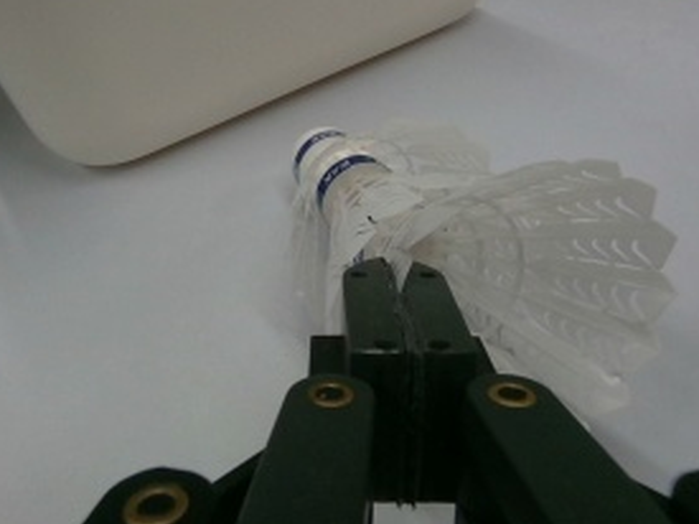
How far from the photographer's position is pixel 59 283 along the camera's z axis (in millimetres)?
186

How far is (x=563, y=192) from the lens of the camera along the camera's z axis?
135 mm

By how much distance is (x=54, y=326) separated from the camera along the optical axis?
0.567 ft

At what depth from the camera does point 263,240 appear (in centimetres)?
19.4

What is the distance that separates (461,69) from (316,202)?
0.436 feet

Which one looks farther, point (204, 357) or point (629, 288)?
point (204, 357)

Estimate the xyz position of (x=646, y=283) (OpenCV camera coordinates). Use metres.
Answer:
(0.075, 0.005, 0.139)

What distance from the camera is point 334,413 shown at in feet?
0.226

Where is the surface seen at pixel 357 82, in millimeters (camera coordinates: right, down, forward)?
(3, -87, 270)

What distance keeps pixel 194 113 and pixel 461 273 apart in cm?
14.2

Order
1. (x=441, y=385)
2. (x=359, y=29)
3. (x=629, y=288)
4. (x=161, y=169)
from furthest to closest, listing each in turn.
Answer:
(x=359, y=29)
(x=161, y=169)
(x=629, y=288)
(x=441, y=385)

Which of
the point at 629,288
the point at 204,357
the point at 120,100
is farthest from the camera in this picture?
the point at 120,100

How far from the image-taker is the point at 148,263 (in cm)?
19.1

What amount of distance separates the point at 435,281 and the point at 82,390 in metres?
0.109

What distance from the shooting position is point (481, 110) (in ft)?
0.799

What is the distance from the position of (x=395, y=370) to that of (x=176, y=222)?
0.148 metres

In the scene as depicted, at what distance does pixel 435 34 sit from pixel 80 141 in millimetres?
190

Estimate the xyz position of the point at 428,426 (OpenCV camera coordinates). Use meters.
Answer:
(0.011, 0.024, 0.079)

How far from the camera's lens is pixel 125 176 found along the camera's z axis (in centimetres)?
22.8

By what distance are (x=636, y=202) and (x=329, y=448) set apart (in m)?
0.108

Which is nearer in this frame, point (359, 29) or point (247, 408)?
point (247, 408)

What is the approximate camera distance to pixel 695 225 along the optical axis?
0.603 feet

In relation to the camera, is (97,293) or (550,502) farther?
(97,293)
